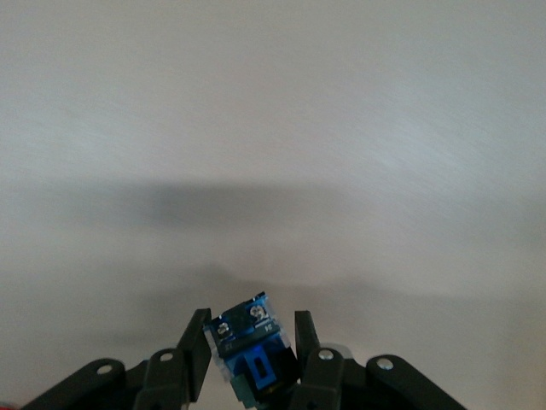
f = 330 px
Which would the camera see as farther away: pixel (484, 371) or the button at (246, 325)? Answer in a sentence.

Out of pixel (484, 371) and the button at (246, 325), the one further from the camera is pixel (484, 371).

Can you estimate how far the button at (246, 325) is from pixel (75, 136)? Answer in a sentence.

A string stretched from pixel (75, 136) to the button at (246, 325) would measure 7.1 inches.

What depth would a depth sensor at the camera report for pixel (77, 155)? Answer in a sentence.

The estimated depth of pixel (77, 155) from the camera is 8.9 inches.

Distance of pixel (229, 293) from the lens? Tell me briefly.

The depth of pixel (229, 293) is 8.8 inches.

